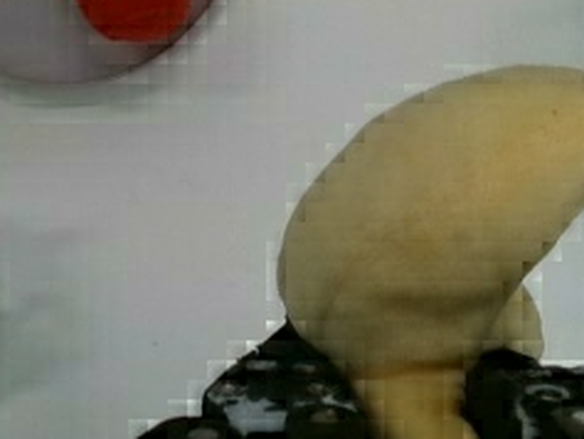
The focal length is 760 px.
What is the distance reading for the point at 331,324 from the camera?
159 mm

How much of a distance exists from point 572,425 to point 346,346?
0.05m

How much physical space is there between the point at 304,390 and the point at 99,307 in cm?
38.4

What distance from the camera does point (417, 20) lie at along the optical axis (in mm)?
496

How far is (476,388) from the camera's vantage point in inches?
5.49

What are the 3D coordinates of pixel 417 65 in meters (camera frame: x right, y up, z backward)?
(0.080, 0.099, -0.497)

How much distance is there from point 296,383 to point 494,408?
1.34 inches

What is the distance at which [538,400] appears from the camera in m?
0.13

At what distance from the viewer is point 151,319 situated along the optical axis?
489 mm

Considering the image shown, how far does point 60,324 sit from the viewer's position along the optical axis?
1.596ft

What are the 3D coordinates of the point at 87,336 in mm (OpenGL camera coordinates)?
(-133, -77, -487)

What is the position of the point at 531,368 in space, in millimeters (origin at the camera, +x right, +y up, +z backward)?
(42, -27, -140)

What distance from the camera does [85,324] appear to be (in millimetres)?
487

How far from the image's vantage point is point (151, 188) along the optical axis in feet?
1.63

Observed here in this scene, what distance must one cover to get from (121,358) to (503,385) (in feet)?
1.27

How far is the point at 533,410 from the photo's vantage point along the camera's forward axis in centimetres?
12.5
